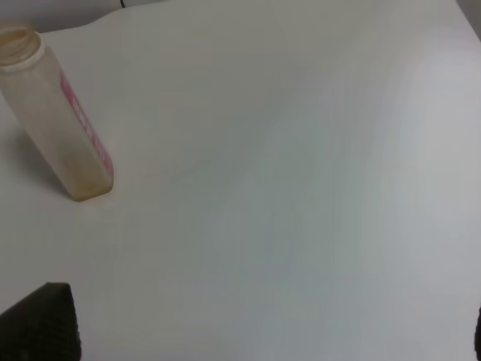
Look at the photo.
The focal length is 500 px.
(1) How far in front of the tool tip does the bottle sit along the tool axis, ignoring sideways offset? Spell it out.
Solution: Twenty-five centimetres.
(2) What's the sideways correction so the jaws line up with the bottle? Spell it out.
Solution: Left fifteen centimetres.
